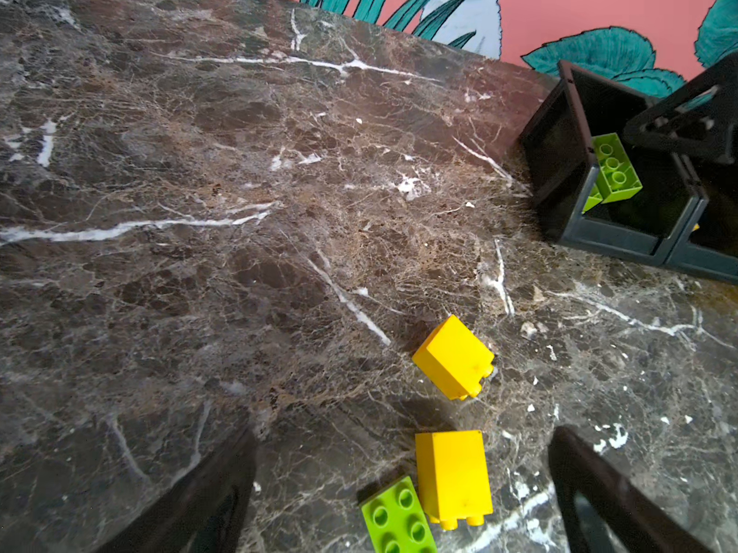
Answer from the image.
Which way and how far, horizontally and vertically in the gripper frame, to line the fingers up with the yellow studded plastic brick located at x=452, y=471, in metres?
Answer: Right: 0.031 m / down: 0.084 m
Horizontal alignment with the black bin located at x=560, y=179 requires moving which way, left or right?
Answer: Right
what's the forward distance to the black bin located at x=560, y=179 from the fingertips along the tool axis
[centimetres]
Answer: 22.9 cm
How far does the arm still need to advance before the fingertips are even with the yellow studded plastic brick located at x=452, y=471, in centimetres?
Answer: 4.5 cm
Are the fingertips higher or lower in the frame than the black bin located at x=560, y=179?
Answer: Lower
